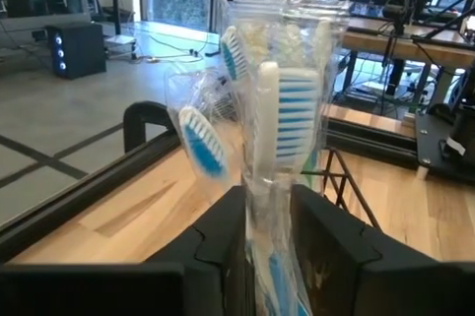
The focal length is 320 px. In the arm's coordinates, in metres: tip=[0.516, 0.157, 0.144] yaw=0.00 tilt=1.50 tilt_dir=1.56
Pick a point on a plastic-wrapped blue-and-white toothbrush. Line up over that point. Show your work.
Plastic-wrapped blue-and-white toothbrush: at (281, 123)
Where the gripper would land: (271, 197)
Gap right in the picture ≈ 0.000 m
Gap up in the picture ≈ -0.001 m
Picture right, in the arm's axes = (cos(yaw), sin(yaw)) = (cos(0.00), sin(0.00)) = (1.000, 0.000)
Picture up, in the arm's axes = (-sin(yaw), cos(yaw)) = (0.000, 1.000)
Move = gap right · picture right + gap up · picture up = 0.000 · (1.000, 0.000) + (-0.001) · (0.000, 1.000) = (0.000, -0.001) m
Goal = tip + move = (0.516, 0.157) + (0.000, -0.001) = (0.516, 0.156) m
Distance to move = √(0.000² + (-0.001)²) = 0.001 m
Already lined up (within 0.02 m)? 0.001 < 0.02, so yes
